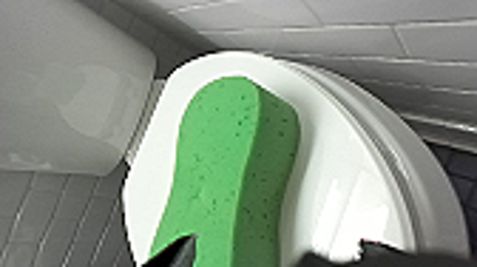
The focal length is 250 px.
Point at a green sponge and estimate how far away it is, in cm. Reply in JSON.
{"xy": [237, 146], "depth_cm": 20.7}
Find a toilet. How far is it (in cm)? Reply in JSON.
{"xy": [370, 191], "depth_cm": 18.6}
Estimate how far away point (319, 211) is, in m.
0.21
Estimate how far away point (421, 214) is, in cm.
18.4
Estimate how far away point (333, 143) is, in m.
0.21
